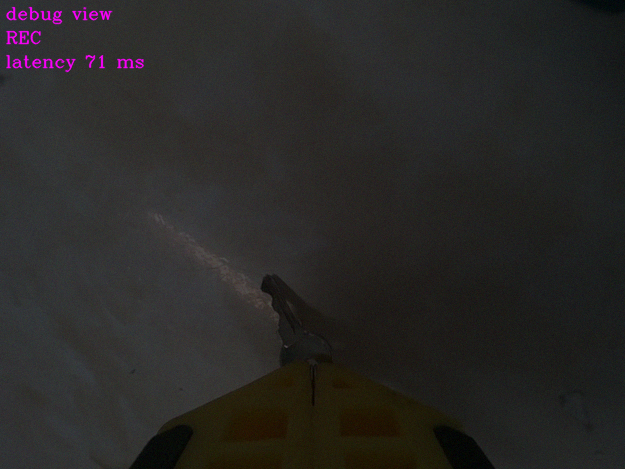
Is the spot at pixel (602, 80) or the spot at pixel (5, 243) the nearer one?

spot at pixel (602, 80)

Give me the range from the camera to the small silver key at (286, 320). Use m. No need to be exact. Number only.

0.11

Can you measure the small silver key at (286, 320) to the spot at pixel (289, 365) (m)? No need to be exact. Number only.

0.02

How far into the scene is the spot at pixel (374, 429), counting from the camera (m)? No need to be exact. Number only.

0.07

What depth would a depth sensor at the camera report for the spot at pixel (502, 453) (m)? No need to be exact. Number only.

0.10

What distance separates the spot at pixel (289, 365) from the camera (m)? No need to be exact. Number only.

0.09

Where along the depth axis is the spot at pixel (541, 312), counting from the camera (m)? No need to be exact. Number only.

0.09

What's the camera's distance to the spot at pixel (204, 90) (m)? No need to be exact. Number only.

0.10

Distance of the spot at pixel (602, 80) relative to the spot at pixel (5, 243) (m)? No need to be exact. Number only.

0.17

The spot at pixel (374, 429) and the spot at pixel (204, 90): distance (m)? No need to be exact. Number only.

0.09

